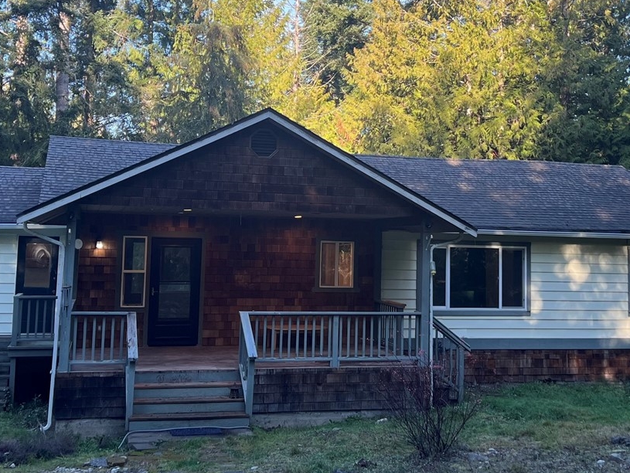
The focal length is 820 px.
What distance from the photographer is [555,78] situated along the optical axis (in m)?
24.9

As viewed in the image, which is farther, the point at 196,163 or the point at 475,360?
the point at 475,360

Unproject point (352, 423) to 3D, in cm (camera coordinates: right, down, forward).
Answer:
(55, 260, 1177)

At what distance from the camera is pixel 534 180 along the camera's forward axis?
56.3 ft

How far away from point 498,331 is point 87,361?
711 centimetres

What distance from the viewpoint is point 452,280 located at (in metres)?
14.9

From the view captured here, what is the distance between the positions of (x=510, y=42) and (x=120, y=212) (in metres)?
15.5

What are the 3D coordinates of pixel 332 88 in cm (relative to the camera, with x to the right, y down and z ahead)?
(75, -649, 3568)

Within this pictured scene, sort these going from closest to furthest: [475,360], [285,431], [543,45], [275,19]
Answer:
[285,431], [475,360], [543,45], [275,19]

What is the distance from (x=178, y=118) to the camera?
3032 centimetres

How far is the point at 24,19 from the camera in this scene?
103 ft

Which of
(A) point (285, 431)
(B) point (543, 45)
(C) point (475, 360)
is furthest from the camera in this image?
(B) point (543, 45)

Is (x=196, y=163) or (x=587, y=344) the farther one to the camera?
(x=587, y=344)

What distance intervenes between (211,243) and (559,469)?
25.5ft

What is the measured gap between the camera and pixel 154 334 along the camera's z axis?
47.8ft

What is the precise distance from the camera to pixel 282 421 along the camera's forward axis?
38.5 feet

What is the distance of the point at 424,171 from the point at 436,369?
20.7 ft

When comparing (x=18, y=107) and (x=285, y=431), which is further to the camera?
(x=18, y=107)

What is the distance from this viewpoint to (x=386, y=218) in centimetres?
1329

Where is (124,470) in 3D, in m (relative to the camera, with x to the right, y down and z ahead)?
(-2.09, 2.57, 9.53)

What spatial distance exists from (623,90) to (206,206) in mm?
17947

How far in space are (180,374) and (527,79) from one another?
17182mm

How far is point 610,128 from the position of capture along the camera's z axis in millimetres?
25266
